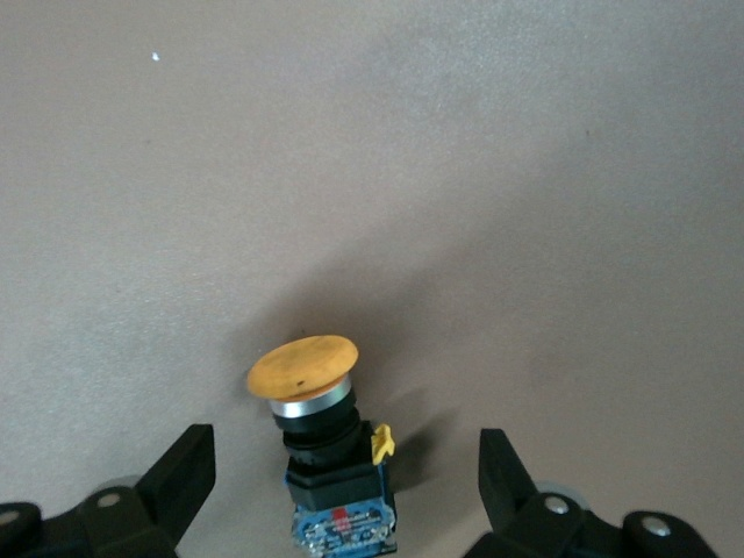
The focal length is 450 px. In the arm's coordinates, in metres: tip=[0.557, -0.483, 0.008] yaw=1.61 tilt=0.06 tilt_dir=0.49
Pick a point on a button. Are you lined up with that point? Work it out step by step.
Button: pixel (328, 465)
Spot straight below the gripper: (347, 454)
Gap right in the image ≈ -0.006 m
Gap up in the image ≈ 0.001 m
Image right, in the arm's axes = (cos(yaw), sin(yaw)) = (cos(1.61), sin(1.61)) = (-0.039, 0.999)
Image up, in the arm's axes = (-sin(yaw), cos(yaw)) = (-0.999, -0.039)
Move = gap right * image right + gap up * image up = -0.006 * (-0.039, 0.999) + 0.001 * (-0.999, -0.039) = (-0.001, -0.006) m
New position = tip + move = (0.557, -0.483) + (-0.001, -0.006) = (0.556, -0.489) m
Distance to move = sqrt((-0.001)^2 + (-0.006)^2) = 0.006 m
Lined up (within 0.02 m)? 0.006 < 0.02, so yes
